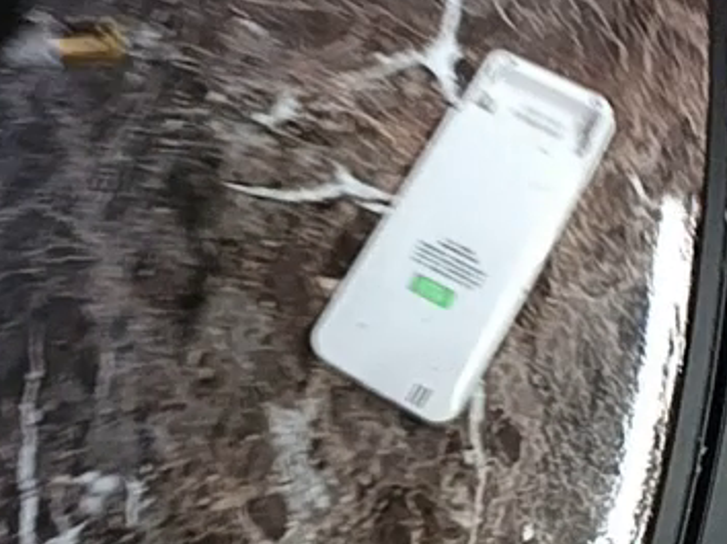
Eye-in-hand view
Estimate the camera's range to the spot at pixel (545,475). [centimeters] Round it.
Approximately 23cm.
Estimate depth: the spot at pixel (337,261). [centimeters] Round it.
Approximately 26cm.
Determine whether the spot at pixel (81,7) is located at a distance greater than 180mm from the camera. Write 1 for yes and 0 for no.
1
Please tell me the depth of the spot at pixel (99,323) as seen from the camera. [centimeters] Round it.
Approximately 26cm.
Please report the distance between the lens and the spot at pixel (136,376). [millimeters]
Approximately 251mm.
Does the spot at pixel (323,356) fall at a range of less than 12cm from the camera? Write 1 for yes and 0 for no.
0
